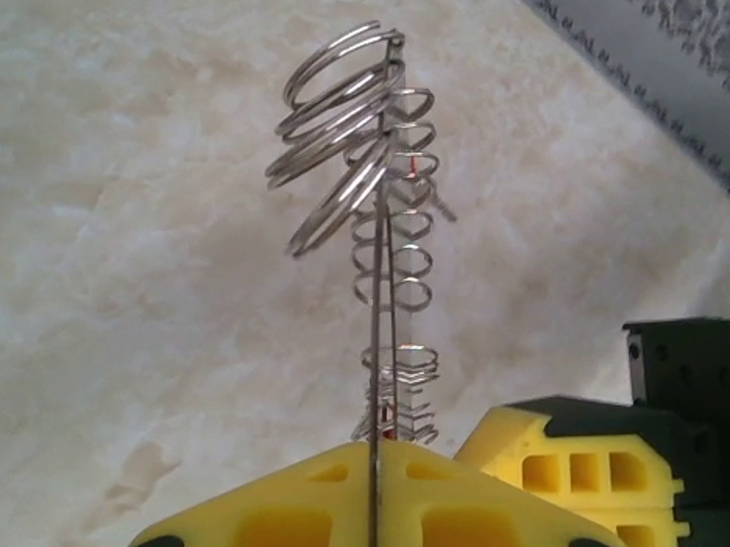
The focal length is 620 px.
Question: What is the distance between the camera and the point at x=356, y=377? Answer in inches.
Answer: 17.4 inches from the camera.

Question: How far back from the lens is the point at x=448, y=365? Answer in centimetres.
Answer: It's about 46.6 centimetres away.

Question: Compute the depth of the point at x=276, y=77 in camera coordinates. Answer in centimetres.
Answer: That's 52.3 centimetres.

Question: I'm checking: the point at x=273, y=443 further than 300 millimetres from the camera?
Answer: Yes.

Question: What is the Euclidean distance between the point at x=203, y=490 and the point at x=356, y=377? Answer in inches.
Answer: My estimate is 4.9 inches.

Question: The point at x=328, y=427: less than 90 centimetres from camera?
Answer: Yes.

